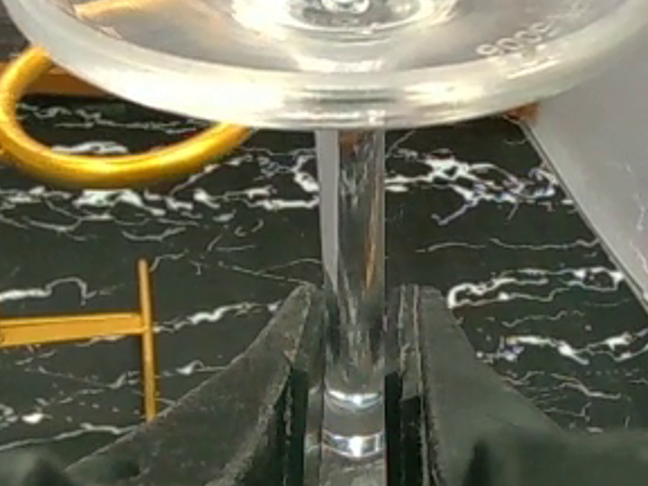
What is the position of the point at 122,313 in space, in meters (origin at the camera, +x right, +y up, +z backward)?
(-0.117, -0.041, -0.536)

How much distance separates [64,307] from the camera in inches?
21.01

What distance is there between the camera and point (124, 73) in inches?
2.88

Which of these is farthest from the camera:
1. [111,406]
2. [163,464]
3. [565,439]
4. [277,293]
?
[277,293]

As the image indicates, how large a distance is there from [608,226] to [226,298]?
0.298 m

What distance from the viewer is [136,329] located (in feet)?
1.722

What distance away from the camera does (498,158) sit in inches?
28.14

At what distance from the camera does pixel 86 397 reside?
489 millimetres

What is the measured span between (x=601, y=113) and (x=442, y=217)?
0.529 ft

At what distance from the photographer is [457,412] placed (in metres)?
0.087

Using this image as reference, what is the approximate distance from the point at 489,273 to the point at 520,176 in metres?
0.127

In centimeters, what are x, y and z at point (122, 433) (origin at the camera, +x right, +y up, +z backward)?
(-10.3, -9.8, -47.5)

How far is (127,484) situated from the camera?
0.041 meters

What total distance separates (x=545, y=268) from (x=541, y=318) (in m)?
0.052

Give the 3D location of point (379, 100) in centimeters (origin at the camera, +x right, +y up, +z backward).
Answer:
(0.5, 1.2, -7.1)

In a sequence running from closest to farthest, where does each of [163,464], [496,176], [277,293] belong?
1. [163,464]
2. [277,293]
3. [496,176]

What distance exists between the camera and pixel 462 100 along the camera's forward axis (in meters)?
0.073

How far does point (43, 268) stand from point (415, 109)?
514 mm

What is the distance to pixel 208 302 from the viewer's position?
552mm

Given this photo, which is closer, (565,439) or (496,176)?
(565,439)

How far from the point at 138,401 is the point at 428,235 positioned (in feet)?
0.784

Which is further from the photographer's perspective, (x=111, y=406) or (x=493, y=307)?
(x=493, y=307)

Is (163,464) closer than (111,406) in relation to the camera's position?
Yes
